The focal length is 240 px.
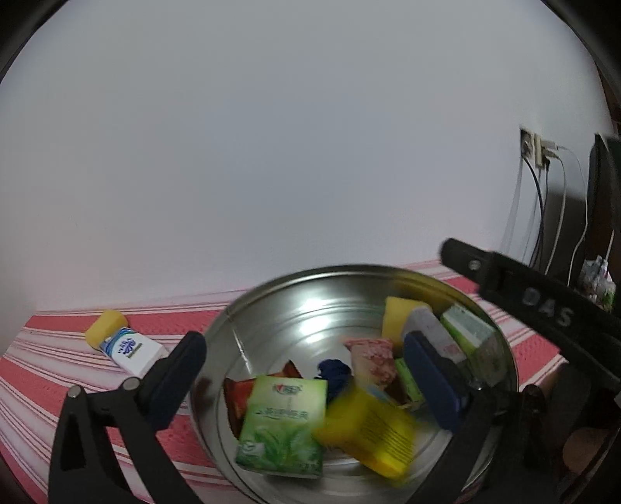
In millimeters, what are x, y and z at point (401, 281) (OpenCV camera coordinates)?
(110, 22, 283)

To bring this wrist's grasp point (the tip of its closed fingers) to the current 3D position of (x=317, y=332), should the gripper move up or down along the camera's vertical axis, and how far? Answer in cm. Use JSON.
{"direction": "down", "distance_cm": 4.8}

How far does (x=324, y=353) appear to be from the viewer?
255mm

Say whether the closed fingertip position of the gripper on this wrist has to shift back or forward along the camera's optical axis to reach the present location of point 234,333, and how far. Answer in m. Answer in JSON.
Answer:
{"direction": "forward", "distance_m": 0.111}

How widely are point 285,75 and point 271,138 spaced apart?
105 millimetres

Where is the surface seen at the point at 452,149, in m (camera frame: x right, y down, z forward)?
(0.260, -0.213, 0.356)

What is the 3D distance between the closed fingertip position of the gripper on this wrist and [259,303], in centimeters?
15.5

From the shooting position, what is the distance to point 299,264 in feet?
1.365

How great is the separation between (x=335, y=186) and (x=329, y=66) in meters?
0.199

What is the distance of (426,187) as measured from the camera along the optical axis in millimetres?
388

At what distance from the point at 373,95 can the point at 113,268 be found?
1.824ft

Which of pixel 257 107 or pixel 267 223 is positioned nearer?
pixel 257 107

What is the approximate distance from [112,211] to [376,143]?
464 mm

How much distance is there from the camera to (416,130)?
0.334 meters

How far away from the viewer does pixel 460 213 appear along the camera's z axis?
0.421 meters

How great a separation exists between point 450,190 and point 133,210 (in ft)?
1.892

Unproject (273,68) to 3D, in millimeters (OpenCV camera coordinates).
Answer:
(-56, -283, 260)

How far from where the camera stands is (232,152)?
1.031 feet

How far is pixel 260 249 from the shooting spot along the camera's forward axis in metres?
0.393

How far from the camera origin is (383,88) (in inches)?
11.57

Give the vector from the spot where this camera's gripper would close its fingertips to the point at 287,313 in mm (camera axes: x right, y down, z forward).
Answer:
(-30, 25, 158)

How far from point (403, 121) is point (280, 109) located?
0.198m

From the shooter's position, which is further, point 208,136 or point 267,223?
point 267,223

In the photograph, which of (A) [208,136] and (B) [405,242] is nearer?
(A) [208,136]

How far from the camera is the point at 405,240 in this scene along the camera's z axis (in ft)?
1.414
